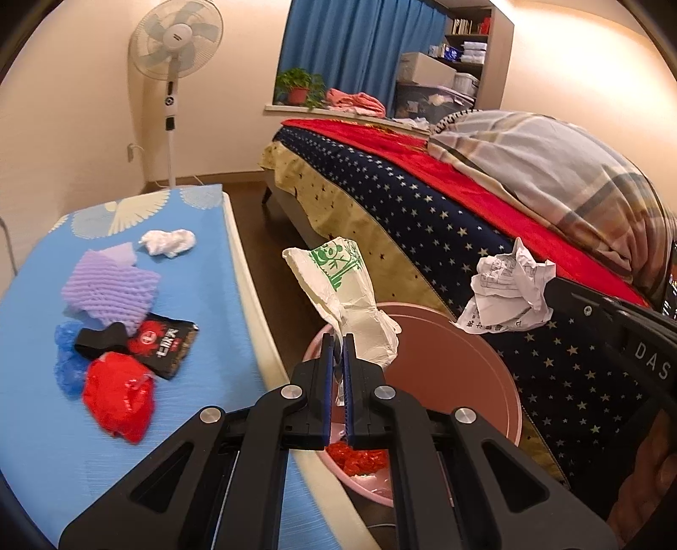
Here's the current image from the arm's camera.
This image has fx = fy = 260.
Which would the camera see as farther away: the surface at (228, 75) or the surface at (299, 498)?
surface at (228, 75)
What's the camera depth reading for the surface at (284, 198)? Answer in inches. Digits only.
36.8
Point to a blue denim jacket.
not in the image
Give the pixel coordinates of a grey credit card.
no grey credit card in this image
Is a black wrapper visible? Write 1 for yes and 0 for no.
1
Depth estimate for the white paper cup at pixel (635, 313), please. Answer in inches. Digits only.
not found
